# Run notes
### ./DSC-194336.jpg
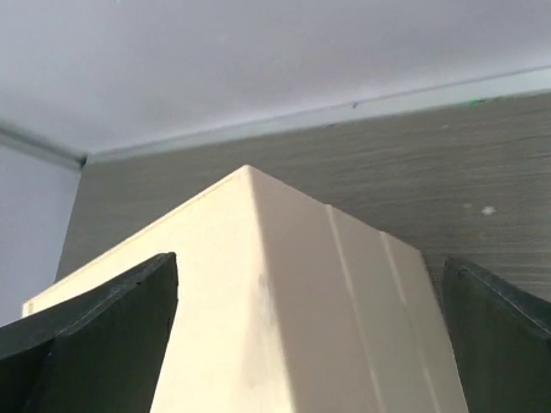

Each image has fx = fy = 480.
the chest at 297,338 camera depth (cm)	23
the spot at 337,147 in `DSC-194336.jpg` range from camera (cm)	53
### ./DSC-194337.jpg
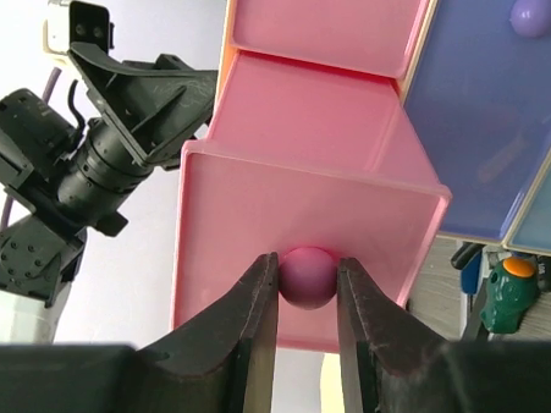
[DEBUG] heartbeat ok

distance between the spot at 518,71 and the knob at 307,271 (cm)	14
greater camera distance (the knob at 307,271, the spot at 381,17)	spot at 381,17
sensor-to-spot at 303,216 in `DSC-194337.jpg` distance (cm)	14
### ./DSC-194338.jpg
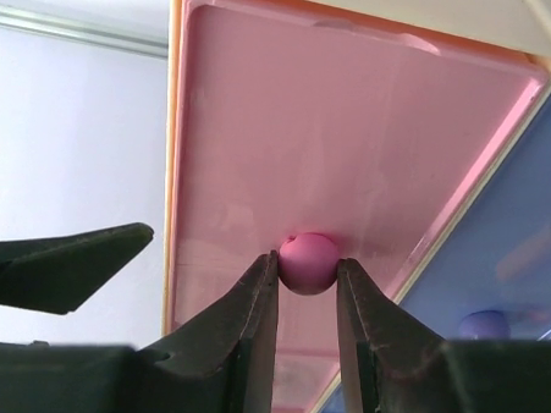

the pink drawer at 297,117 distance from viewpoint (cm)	12
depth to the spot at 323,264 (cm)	14
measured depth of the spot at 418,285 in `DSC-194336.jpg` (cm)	39
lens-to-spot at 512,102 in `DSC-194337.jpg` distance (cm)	21
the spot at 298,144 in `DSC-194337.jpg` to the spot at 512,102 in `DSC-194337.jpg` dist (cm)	12
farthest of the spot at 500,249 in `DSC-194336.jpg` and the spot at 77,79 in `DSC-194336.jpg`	spot at 77,79 in `DSC-194336.jpg`
